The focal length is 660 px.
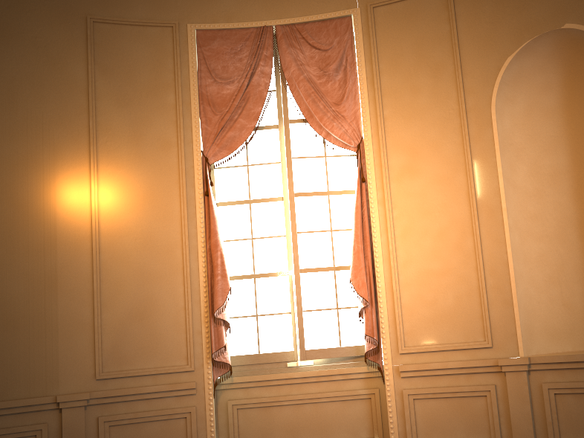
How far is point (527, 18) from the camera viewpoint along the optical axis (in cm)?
468

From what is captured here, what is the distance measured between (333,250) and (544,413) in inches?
79.1

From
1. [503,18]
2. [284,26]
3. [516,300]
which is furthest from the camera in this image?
[284,26]

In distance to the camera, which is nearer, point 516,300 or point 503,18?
point 516,300

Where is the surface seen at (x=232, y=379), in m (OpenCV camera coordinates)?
(-0.47, 1.27, 5.24)

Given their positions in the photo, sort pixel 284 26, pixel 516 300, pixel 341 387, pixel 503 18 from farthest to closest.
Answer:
pixel 284 26 > pixel 341 387 > pixel 503 18 > pixel 516 300

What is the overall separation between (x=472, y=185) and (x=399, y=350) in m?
1.34

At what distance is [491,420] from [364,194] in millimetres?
1922

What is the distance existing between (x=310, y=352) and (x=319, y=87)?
84.2 inches

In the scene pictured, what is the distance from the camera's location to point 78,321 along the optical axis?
493 cm

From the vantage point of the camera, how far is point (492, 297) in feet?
15.2

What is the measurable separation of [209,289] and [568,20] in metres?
3.24

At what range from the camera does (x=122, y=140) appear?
529 cm

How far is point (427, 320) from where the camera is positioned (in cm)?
483

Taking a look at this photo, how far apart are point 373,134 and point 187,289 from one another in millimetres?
1883

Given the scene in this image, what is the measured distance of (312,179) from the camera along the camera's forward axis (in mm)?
5414

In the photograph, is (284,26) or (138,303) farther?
(284,26)

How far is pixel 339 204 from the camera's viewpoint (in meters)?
5.39

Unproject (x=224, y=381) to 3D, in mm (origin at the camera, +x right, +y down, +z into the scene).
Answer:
(-535, 1289, 5247)

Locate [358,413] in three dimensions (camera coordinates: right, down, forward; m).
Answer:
(0.52, 1.53, 5.12)

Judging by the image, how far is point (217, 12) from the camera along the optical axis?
5603mm

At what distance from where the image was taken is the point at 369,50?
210 inches

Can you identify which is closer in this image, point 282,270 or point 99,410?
point 99,410
